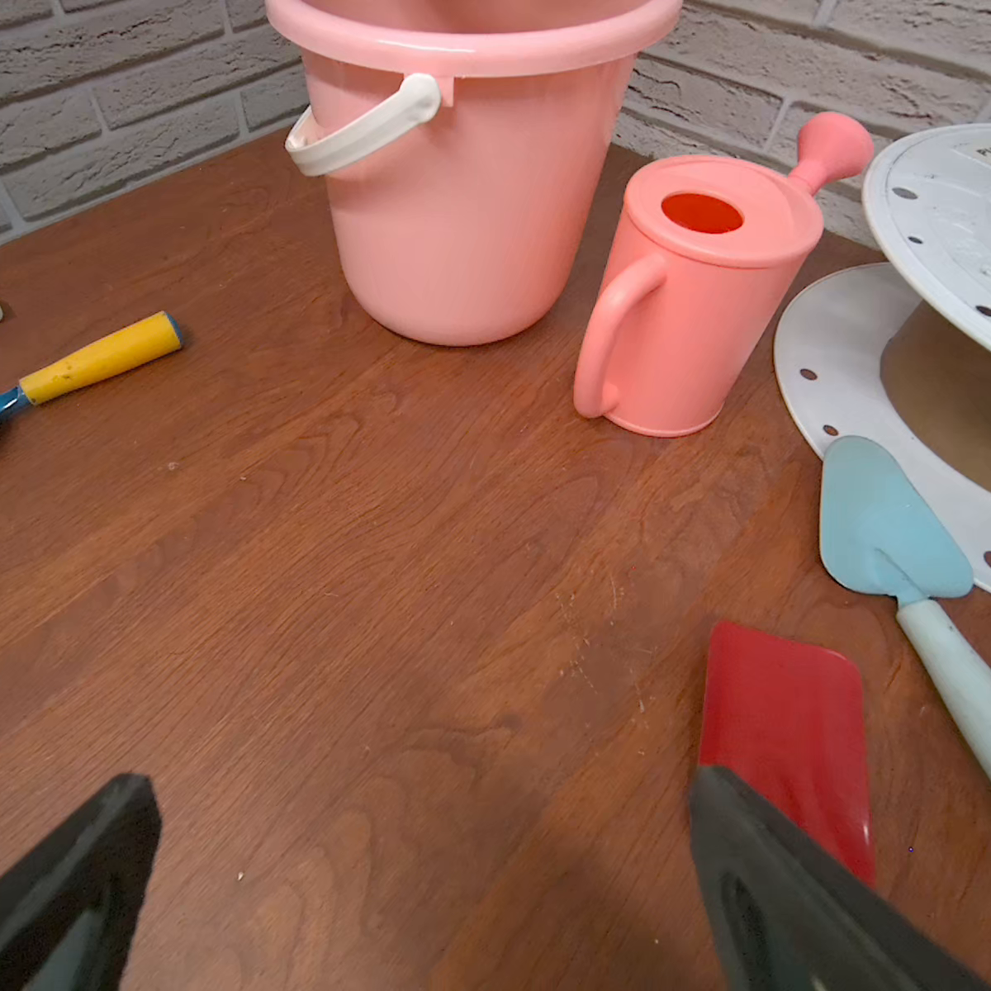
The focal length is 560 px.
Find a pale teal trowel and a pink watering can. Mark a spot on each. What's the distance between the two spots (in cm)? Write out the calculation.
Pale teal trowel: pixel (889, 548), depth: about 29.2 cm
Pink watering can: pixel (723, 225), depth: about 28.8 cm
Gap across the image: about 18.1 cm
Depth gap = 29.2 - 28.8 = 0.4 cm
Straight-line distance = sqrt(gap across the image^2 + depth gap^2) = sqrt(18.1^2 + 0.4^2) = 18.1 cm
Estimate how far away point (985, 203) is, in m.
0.307
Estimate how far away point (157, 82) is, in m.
0.575
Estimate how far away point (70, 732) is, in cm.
25.1
